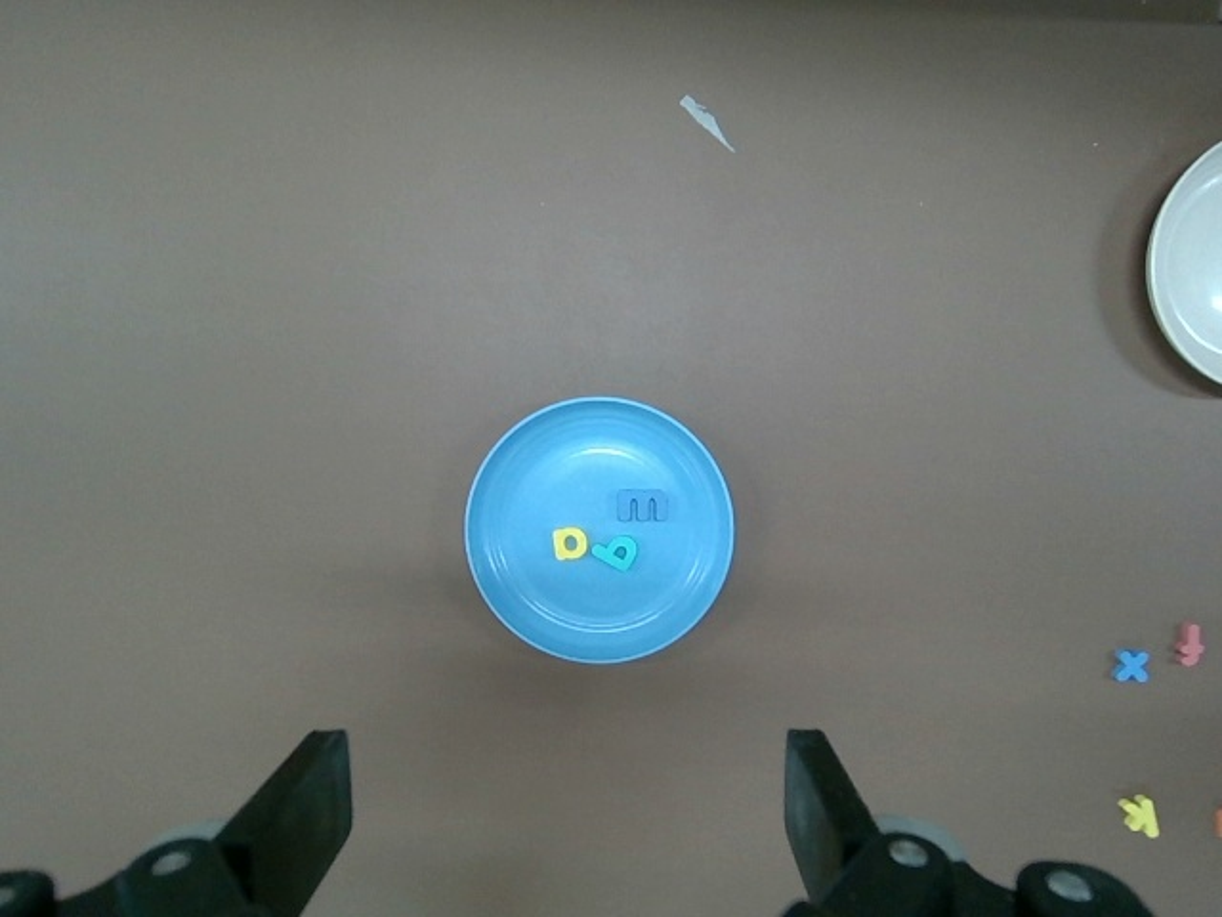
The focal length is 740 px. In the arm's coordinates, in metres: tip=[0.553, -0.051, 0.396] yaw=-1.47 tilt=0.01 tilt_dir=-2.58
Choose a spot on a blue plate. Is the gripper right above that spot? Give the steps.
Blue plate: at (600, 511)
Where the gripper would land: (601, 497)
Gap right in the picture: about -0.001 m
Gap up in the picture: about -0.011 m
Picture right, in the arm's axes = (cos(yaw), sin(yaw)) = (cos(-1.47), sin(-1.47)) = (0.101, -0.995)
Picture up, in the arm's axes = (-sin(yaw), cos(yaw)) = (0.995, 0.101)
Move = gap right * picture right + gap up * picture up = -0.001 * (0.101, -0.995) + (-0.011) * (0.995, 0.101) = (-0.011, 0.000) m
Goal = tip + move = (0.553, -0.051) + (-0.011, 0.000) = (0.542, -0.051) m
Distance to move = sqrt((-0.011)^2 + 0.000^2) = 0.011 m
Lined up (within 0.02 m)? 0.011 < 0.02, so yes
